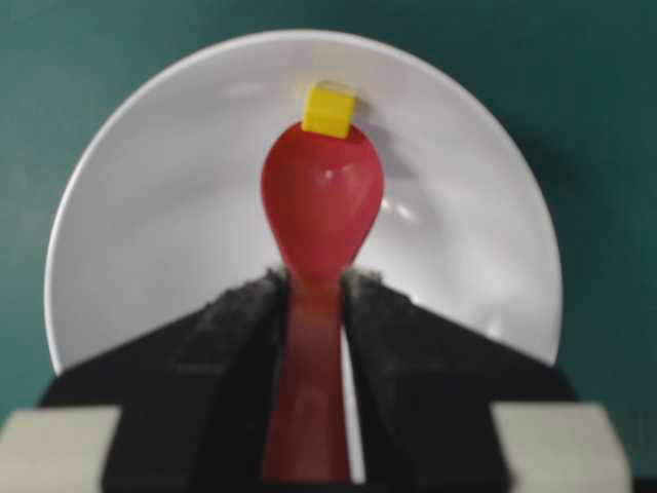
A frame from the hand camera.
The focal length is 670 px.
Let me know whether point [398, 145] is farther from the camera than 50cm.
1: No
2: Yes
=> 1: No
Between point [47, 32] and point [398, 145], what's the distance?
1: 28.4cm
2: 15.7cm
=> 2: 15.7cm
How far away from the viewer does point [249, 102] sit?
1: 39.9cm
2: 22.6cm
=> 2: 22.6cm
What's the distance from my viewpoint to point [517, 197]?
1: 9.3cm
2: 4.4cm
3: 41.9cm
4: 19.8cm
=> 4: 19.8cm
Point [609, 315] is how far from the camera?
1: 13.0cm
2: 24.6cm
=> 2: 24.6cm
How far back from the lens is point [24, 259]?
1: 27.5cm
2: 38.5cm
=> 1: 27.5cm
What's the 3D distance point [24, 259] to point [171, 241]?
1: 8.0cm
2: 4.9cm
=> 1: 8.0cm
